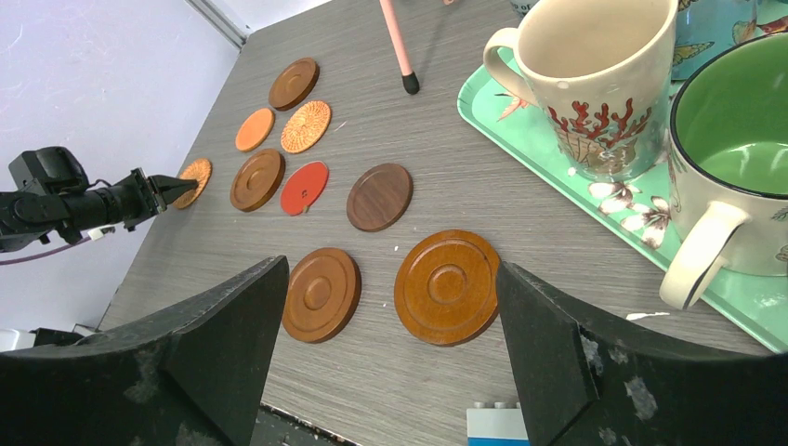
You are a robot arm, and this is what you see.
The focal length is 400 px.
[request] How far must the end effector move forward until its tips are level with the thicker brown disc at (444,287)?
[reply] 11.2 centimeters or so.
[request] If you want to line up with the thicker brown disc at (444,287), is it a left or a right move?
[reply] I'm going with right.
